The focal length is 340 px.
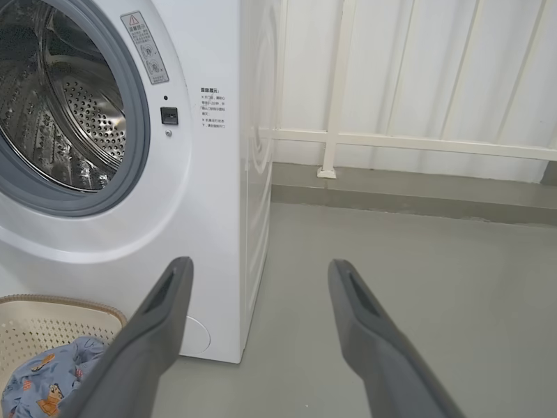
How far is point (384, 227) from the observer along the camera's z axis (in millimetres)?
1138

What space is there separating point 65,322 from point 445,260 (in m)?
0.927

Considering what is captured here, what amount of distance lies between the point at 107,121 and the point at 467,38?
3.561 ft

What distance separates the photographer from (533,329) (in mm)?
767

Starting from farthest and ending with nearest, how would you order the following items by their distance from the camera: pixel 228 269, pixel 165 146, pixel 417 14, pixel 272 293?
1. pixel 417 14
2. pixel 272 293
3. pixel 228 269
4. pixel 165 146

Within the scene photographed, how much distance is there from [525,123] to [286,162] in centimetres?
83.0

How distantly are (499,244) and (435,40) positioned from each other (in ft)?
2.163

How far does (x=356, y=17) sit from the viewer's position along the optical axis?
1.114 m

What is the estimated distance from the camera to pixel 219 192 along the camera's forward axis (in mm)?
445

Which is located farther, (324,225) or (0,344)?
(324,225)

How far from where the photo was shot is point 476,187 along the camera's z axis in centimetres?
131.9

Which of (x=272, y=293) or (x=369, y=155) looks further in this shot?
(x=369, y=155)

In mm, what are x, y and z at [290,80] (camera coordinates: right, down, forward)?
(37, -442, 1204)

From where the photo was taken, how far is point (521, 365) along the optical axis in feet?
2.230

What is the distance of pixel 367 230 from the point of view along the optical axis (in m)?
1.113

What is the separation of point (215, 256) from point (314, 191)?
76.6 centimetres

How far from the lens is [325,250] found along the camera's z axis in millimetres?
990

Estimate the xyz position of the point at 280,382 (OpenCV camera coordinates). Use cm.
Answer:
(0.2, 30.6, 60.9)

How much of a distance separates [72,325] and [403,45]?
119.4cm

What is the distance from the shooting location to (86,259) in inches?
20.93

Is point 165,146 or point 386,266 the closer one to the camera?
point 165,146

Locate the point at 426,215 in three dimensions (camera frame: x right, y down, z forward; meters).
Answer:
(0.504, 0.022, 1.234)

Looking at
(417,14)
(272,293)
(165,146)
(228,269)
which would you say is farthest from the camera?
(417,14)
